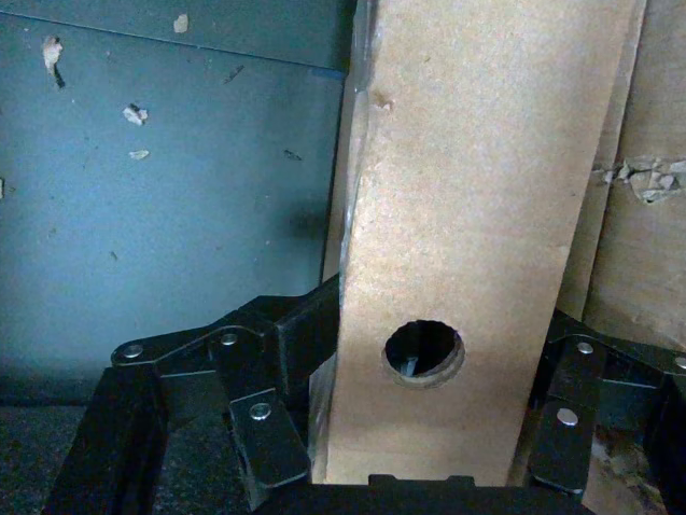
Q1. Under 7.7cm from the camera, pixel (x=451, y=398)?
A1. no

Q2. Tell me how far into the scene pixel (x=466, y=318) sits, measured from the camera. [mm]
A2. 114mm

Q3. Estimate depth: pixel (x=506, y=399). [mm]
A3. 118mm

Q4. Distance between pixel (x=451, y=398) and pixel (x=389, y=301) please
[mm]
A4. 31mm

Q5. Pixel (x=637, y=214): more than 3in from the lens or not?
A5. yes

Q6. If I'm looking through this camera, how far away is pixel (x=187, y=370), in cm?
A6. 10.5cm

